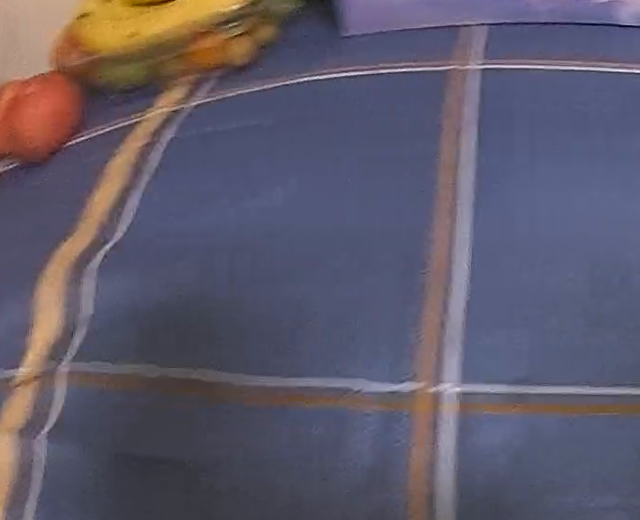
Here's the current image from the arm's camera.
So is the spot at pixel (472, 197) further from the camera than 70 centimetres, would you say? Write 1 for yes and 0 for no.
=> 0
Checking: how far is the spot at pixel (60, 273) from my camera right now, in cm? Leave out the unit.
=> 33.2
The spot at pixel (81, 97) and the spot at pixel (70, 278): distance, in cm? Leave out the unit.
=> 21.3
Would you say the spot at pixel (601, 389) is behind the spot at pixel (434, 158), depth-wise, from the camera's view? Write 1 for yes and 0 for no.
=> 0
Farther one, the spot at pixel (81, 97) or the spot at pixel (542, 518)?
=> spot at pixel (81, 97)
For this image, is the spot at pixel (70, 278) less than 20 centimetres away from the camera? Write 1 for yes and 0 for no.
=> 0
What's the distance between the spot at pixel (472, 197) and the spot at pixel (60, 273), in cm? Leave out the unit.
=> 24.2
